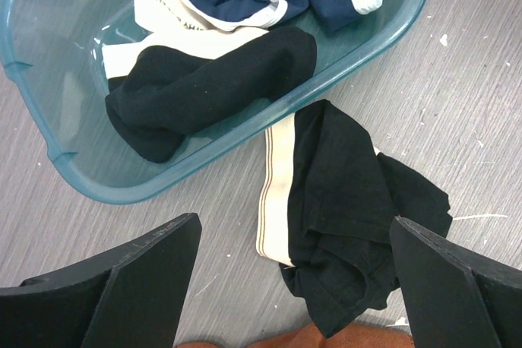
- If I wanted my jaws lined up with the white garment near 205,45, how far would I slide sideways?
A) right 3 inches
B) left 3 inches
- B)
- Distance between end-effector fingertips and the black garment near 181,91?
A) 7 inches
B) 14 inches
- A)
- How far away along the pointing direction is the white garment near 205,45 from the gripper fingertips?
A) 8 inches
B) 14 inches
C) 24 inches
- A)
